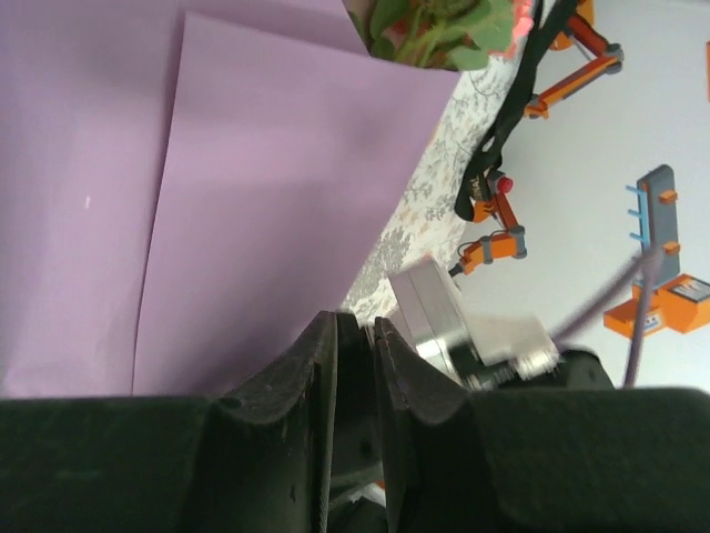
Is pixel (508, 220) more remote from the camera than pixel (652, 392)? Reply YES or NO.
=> YES
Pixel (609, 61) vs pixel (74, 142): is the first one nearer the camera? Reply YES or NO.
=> NO
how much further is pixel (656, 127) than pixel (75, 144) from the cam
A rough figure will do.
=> 432 millimetres
